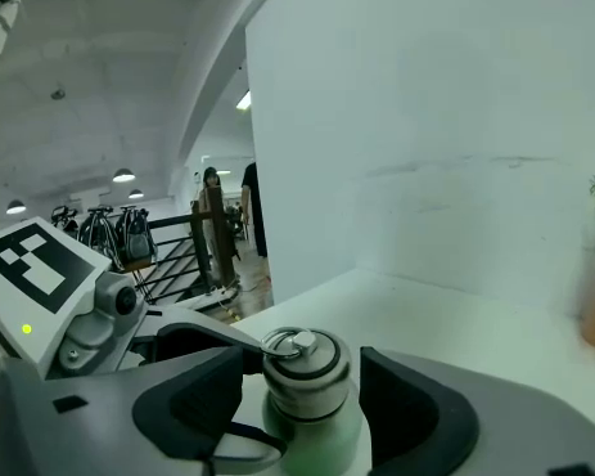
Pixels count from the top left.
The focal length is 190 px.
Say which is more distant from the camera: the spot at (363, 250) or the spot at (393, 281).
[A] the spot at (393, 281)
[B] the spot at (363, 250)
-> B
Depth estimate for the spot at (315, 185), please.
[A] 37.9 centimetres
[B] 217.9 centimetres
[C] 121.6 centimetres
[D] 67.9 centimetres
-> D
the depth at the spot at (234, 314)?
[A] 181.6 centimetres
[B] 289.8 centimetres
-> A
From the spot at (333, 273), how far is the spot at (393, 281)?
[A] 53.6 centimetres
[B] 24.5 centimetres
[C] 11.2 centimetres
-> B
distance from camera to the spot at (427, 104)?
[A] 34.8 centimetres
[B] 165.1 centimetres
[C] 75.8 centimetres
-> A
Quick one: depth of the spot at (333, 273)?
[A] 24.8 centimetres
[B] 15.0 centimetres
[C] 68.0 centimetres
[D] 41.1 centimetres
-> C
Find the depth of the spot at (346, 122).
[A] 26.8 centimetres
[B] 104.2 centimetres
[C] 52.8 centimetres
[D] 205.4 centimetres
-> C
